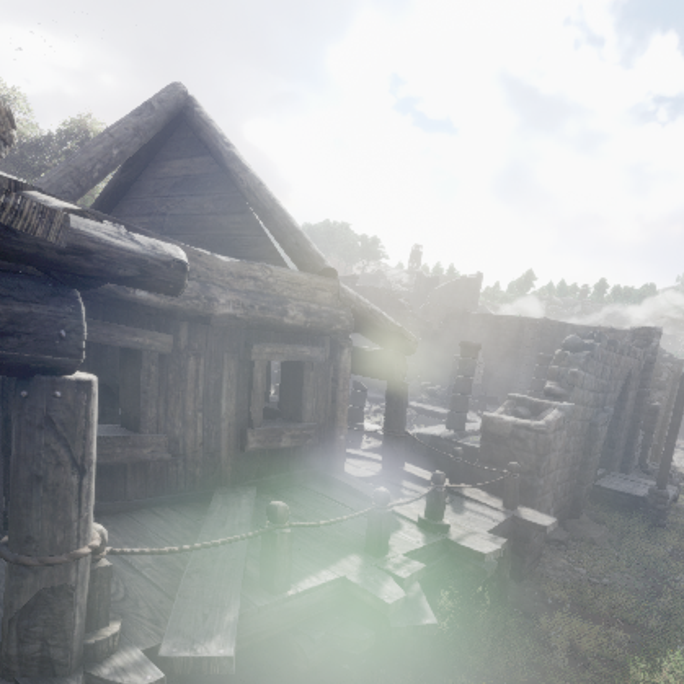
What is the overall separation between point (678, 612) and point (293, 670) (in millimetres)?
7642

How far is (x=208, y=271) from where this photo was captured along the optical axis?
6.38 m

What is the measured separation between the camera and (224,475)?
668cm

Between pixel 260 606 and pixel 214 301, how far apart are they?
352 centimetres

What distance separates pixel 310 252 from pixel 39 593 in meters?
5.85

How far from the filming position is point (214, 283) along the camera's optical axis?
21.2 ft

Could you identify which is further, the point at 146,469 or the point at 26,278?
the point at 146,469

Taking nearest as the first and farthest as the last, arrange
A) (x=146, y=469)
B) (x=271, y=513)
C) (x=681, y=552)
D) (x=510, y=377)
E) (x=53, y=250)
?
1. (x=53, y=250)
2. (x=271, y=513)
3. (x=146, y=469)
4. (x=681, y=552)
5. (x=510, y=377)

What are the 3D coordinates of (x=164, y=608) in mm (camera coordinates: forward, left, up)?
(3917, 1366, -2064)

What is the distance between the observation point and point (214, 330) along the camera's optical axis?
652 centimetres

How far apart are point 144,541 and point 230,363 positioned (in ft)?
7.90

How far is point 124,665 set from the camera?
320 cm

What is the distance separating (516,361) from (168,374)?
122ft

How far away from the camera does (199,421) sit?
6420 mm

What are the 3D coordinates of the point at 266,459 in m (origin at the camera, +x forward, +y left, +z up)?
(7.24, 1.03, -1.67)

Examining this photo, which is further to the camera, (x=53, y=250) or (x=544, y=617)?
(x=544, y=617)

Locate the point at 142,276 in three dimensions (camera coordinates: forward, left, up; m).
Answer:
(3.27, 1.16, 0.36)

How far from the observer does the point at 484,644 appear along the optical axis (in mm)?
6900

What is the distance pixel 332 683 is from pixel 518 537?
5.23 meters

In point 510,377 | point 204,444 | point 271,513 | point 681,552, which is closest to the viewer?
point 271,513

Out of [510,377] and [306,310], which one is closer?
[306,310]

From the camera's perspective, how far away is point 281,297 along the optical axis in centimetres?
722

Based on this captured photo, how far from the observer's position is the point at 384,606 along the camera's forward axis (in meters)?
4.59
